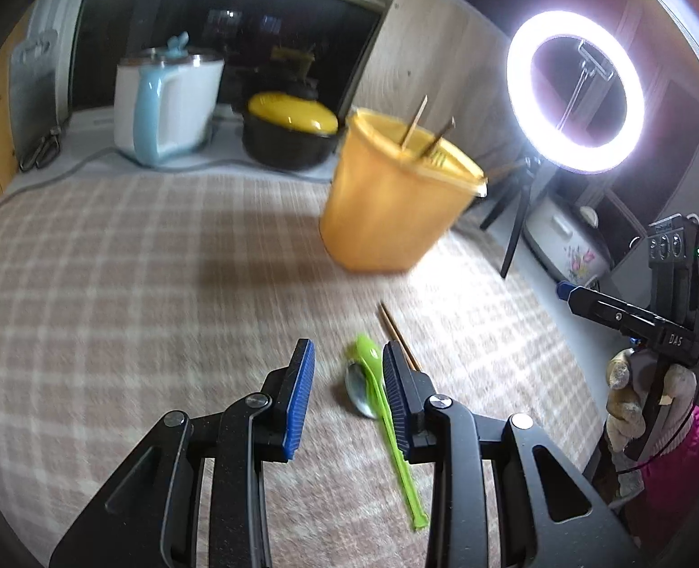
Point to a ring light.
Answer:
[576, 92]

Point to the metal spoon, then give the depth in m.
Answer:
(361, 393), 0.204 m

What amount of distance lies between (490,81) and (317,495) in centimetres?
76.9

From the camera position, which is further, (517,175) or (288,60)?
(288,60)

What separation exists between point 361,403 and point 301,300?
0.105 m

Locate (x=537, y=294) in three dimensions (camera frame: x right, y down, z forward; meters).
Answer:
(0.364, 0.022, 0.451)

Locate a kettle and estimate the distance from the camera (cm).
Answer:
[165, 110], 23.9 cm

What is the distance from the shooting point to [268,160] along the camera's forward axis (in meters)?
0.367

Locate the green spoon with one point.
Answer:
(382, 399)

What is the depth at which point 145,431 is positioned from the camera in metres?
0.127

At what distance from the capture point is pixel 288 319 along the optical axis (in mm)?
231

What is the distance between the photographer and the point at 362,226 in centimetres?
25.0

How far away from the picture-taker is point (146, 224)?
8.98 inches

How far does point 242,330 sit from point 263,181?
8.94 inches

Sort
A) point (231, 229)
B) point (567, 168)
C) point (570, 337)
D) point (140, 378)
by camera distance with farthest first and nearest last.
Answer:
point (570, 337) > point (567, 168) > point (231, 229) > point (140, 378)

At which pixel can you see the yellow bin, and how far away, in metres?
(391,210), 0.232 metres

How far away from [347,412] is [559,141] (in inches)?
18.11

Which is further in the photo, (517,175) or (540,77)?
(517,175)

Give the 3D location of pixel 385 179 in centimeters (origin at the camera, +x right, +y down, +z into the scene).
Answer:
(2.9, -8.3, 20.9)

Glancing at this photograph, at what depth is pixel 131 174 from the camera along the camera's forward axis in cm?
26.2

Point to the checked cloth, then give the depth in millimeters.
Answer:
[142, 273], 197 millimeters

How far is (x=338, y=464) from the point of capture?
0.548 feet

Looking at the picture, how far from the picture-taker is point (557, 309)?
0.460 meters
